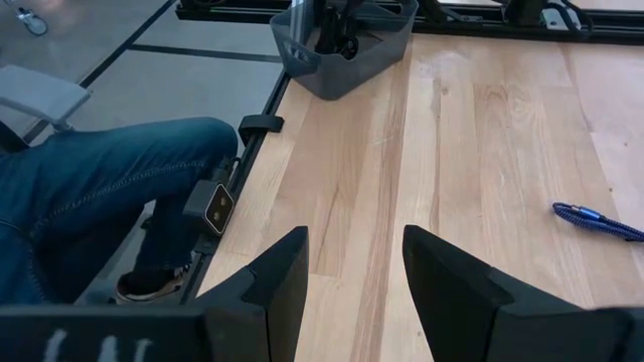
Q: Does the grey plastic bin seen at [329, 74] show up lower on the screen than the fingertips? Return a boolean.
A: False.
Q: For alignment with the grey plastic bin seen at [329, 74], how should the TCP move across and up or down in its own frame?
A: 0.2 cm to the left and 3.8 cm up.
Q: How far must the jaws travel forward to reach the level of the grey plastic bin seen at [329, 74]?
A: 37.5 cm.
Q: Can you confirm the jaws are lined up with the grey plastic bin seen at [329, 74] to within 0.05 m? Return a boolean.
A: True
